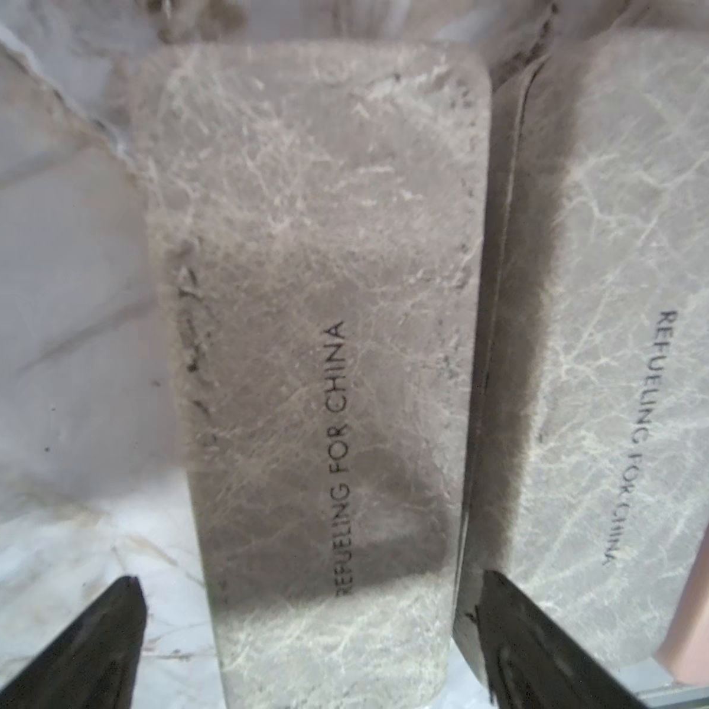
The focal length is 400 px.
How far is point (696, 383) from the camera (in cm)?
9.4
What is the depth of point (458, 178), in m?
0.07
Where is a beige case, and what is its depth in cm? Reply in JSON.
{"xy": [666, 141], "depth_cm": 7.6}
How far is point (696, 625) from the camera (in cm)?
12.8
